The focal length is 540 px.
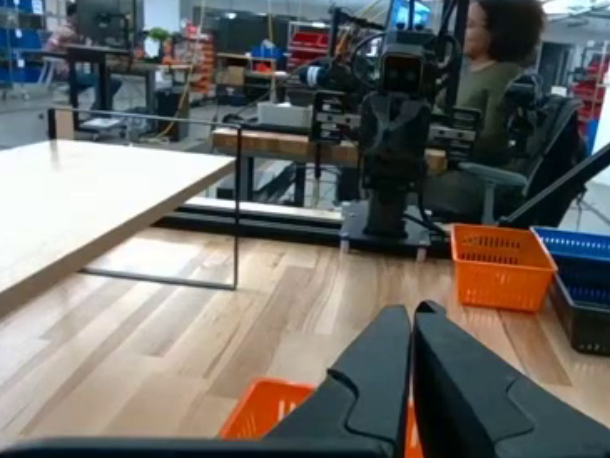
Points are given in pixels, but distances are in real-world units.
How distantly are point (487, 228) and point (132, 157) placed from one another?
0.443 metres

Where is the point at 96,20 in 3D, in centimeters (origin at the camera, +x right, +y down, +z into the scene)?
(-149.1, -149.9, 410.3)

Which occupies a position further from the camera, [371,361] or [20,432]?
[20,432]

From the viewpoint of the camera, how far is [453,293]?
2.090 feet

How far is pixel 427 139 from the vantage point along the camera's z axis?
0.605 m

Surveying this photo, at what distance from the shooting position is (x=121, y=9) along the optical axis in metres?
4.088

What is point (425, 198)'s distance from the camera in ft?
2.532

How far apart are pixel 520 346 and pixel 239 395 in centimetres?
28.0

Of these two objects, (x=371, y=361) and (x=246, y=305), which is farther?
(x=246, y=305)

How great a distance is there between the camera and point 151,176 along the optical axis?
18.80 inches

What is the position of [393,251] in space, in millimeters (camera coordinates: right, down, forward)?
(125, 32, 751)

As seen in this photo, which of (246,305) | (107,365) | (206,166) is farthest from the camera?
(246,305)

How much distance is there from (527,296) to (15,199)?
19.69 inches

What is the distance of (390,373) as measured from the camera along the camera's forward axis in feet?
0.237

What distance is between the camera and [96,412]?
406mm

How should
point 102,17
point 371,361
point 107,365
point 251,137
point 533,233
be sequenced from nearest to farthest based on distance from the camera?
point 371,361
point 107,365
point 533,233
point 251,137
point 102,17

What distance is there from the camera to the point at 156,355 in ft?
1.584

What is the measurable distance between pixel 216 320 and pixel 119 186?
175 mm

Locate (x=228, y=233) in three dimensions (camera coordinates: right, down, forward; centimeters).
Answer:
(-10.9, 0.6, 80.3)

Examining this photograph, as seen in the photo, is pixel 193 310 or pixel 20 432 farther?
pixel 193 310

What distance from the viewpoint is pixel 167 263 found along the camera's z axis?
689mm

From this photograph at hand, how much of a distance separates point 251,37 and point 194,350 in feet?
12.888

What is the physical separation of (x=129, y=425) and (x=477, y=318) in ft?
1.186
